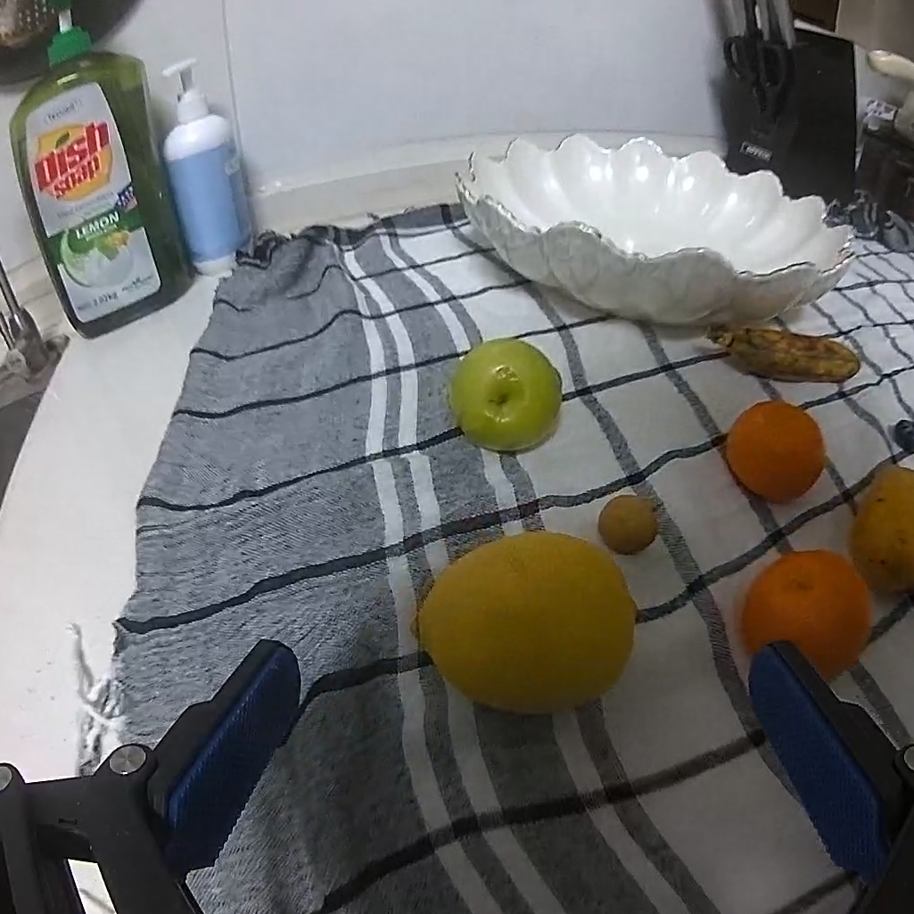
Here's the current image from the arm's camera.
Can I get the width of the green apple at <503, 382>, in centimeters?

4.7cm

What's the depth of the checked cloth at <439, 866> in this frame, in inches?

5.2in

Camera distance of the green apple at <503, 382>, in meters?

0.221m

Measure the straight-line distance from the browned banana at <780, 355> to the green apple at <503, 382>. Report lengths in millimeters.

166mm

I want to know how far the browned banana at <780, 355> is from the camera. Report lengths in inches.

11.0in

